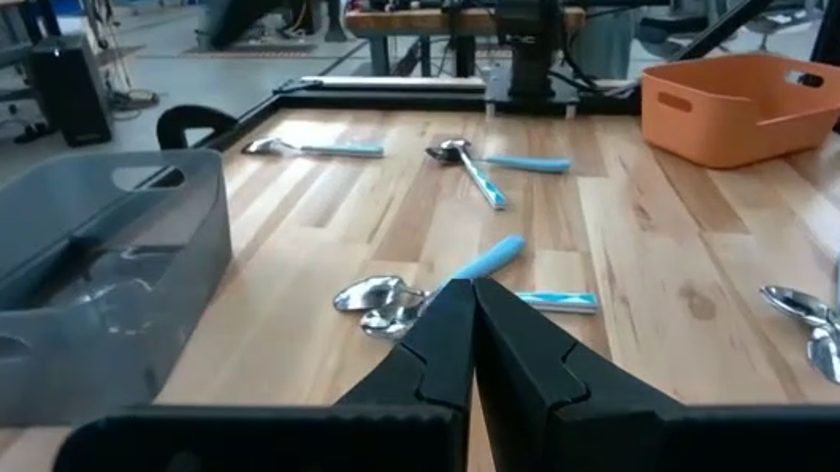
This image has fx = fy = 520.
(1) Quick check: is the dark grey bin at <72, 271> to the left of the end effector?
[1] Yes
[2] No
Solution: 1
(2) in this photo, which way does the dark grey bin at <72, 271> have to slide to end up at the light blue handle at <533, 163>: right or left?
[1] left
[2] right
Solution: 2
(3) For reaching the light blue handle at <533, 163>, does the dark grey bin at <72, 271> go up or down in the picture?
[1] up
[2] down
Solution: 1
